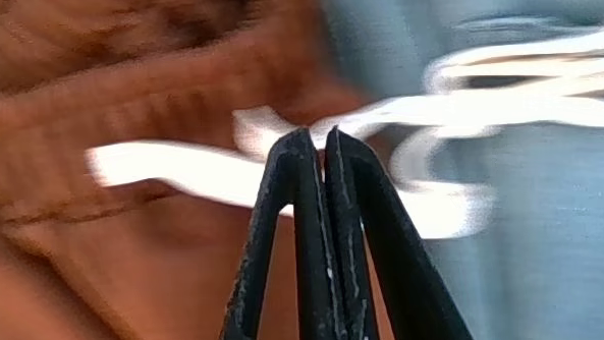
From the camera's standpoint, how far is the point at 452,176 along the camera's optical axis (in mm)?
187

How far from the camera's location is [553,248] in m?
0.186

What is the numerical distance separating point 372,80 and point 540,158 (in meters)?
0.050

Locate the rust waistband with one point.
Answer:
[18, 142]

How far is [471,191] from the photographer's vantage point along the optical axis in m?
0.186

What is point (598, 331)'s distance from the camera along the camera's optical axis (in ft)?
0.619

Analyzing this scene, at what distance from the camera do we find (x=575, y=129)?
0.175 meters

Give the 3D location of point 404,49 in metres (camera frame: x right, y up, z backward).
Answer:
(0.028, 0.033, -0.181)

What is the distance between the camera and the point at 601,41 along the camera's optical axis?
16.3 centimetres

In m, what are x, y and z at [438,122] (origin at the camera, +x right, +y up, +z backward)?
(0.036, 0.012, -0.175)

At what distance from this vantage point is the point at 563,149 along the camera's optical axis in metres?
0.177

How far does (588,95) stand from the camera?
0.555 feet

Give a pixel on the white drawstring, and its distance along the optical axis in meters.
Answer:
(529, 99), 0.172 meters
